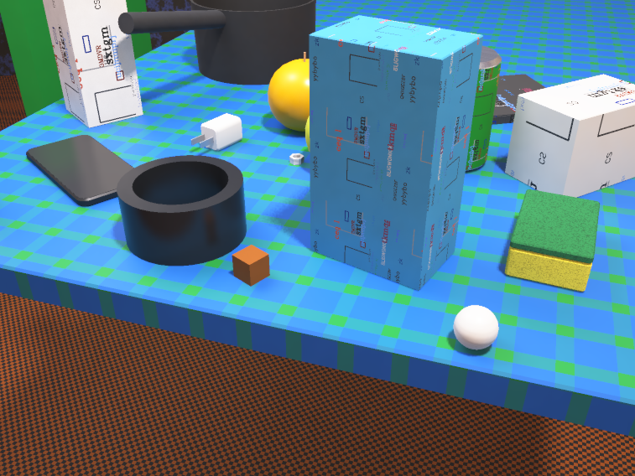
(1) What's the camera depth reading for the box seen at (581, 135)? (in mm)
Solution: 557 mm.
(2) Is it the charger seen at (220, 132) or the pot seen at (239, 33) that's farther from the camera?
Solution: The pot.
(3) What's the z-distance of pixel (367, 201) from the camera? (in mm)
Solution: 466 mm.
